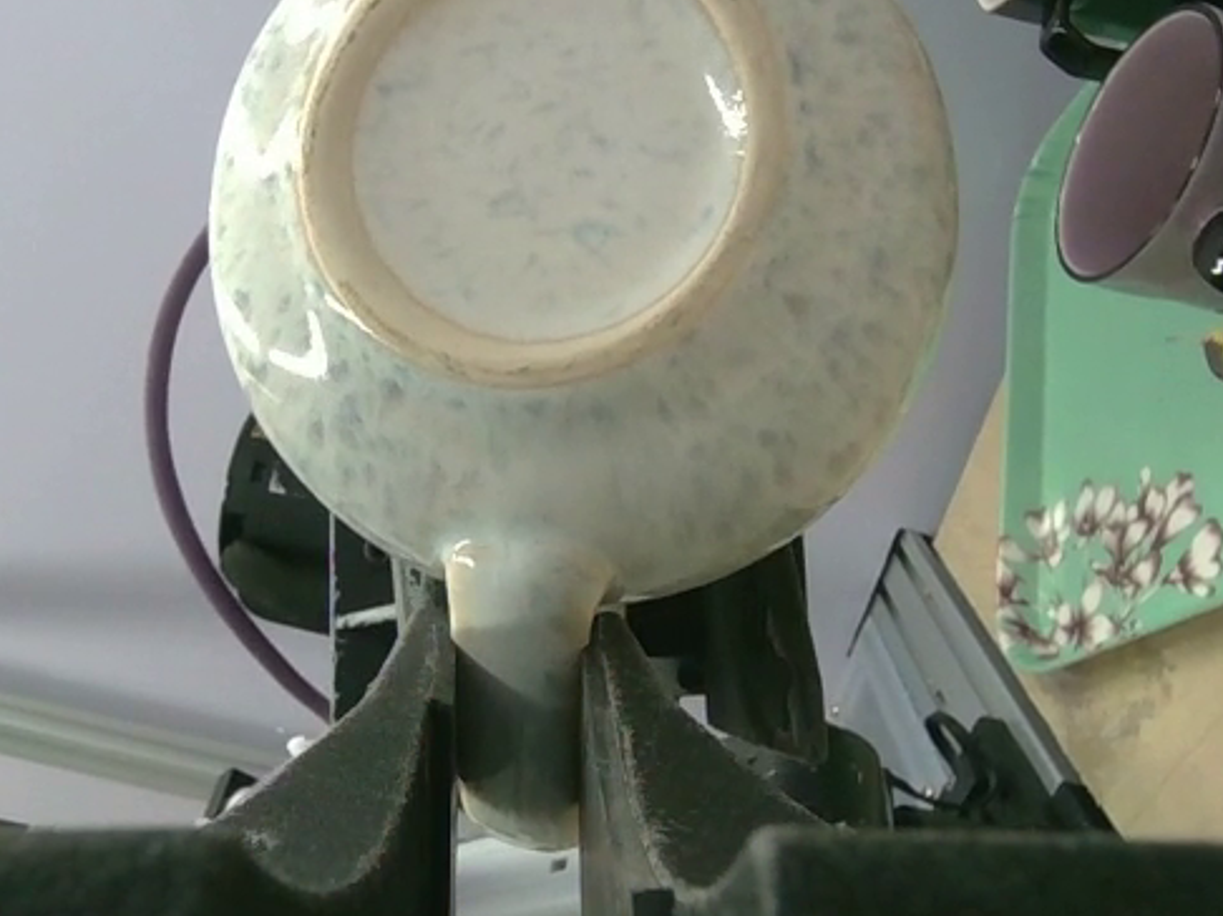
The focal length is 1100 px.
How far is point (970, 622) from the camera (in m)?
0.593
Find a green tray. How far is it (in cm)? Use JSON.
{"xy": [1201, 484], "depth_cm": 41.9}
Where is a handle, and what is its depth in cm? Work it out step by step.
Location: (527, 585)
Endpoints: (528, 542), (528, 846)
Apparent size = 846 - 542 = 304 px
True size: about 3.6 cm
Depth = focal length * true size / apparent size = 1100 * 3.6 / 304 = 13.0 cm
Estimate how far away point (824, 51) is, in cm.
11.7
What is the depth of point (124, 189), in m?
0.645
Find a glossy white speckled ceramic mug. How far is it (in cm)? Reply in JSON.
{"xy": [585, 169], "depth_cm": 11.3}
